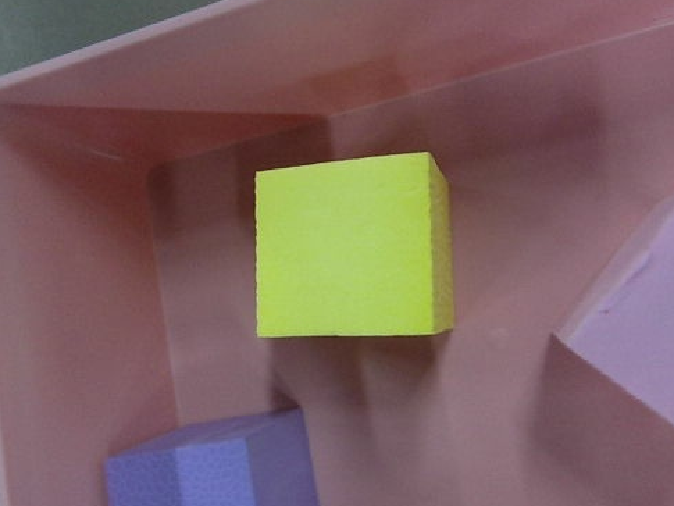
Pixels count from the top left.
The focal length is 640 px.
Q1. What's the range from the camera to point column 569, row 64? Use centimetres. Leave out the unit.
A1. 26.0

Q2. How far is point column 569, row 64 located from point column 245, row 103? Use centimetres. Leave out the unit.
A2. 13.3

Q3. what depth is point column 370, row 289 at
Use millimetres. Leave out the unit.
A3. 217

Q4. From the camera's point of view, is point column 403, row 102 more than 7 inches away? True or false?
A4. True

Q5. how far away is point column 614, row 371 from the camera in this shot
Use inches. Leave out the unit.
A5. 7.6

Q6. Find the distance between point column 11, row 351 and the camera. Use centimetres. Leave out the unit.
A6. 22.7

